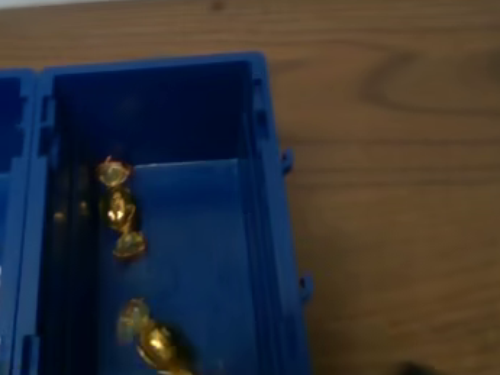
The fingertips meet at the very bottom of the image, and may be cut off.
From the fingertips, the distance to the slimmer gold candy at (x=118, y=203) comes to 17cm.
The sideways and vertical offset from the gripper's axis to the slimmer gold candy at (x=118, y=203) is 5cm left and 4cm down.
